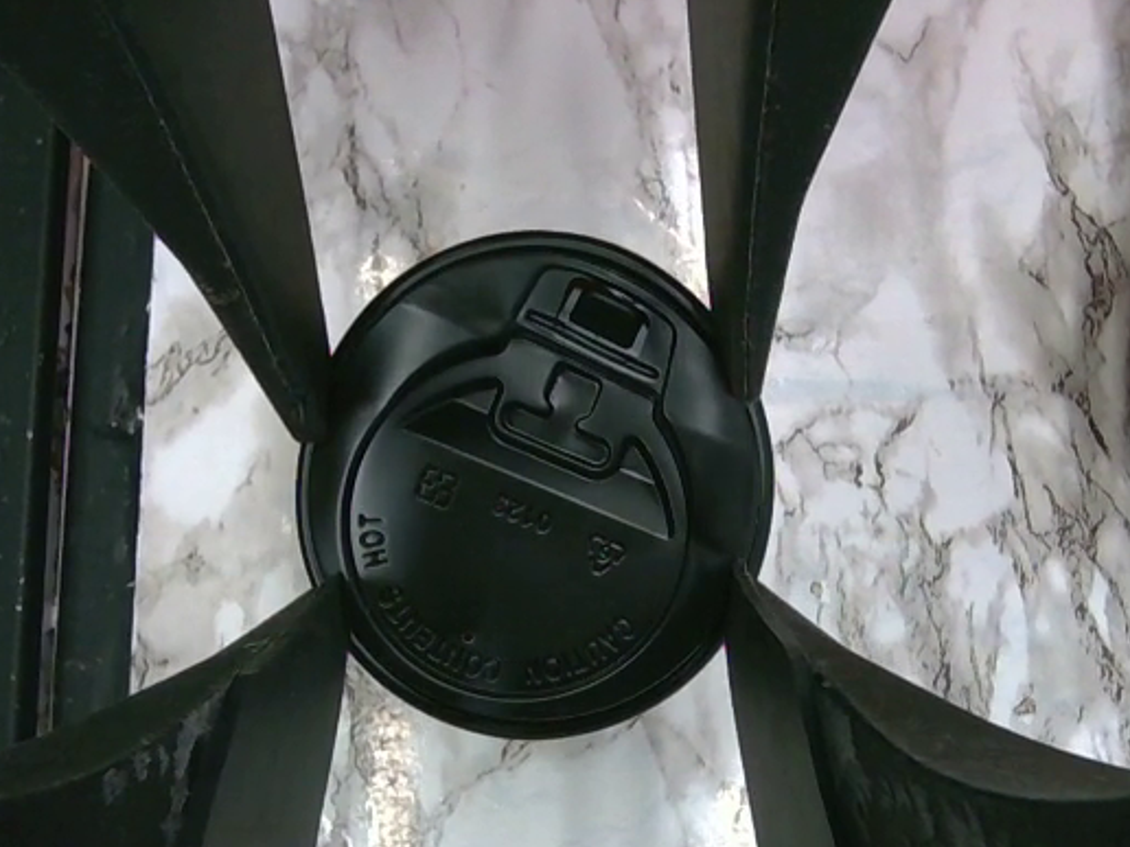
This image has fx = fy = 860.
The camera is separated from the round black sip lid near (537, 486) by 5.8 inches.
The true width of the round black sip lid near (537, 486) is 3.0 inches.
